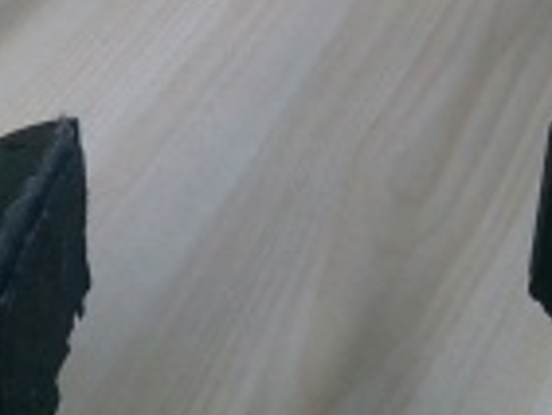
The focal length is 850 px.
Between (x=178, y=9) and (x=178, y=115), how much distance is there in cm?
3.6

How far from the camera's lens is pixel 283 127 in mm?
200

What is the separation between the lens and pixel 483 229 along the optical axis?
0.188 metres

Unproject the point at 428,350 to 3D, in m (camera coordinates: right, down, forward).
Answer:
(0.030, 0.028, 0.172)

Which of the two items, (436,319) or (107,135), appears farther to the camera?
(107,135)

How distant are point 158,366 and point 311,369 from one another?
0.097 feet

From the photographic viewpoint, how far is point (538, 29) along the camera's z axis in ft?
0.731

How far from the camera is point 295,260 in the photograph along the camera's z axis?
0.181m

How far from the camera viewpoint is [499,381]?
0.170 m

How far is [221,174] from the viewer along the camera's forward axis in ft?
0.631

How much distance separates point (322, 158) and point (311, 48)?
0.035 metres

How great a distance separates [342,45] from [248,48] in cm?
2.4

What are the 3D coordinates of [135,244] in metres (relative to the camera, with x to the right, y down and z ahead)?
(-0.030, 0.008, 0.181)

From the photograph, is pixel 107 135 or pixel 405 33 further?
pixel 405 33

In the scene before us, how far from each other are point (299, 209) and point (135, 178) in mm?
37

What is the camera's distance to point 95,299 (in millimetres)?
174

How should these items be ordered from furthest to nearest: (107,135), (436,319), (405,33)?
1. (405,33)
2. (107,135)
3. (436,319)

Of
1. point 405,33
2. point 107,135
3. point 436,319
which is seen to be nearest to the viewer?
point 436,319

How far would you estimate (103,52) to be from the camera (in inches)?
8.27

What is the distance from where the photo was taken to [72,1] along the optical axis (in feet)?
0.719

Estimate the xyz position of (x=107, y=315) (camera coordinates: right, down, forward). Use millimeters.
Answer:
(-34, 21, 172)

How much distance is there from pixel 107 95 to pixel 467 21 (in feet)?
0.315
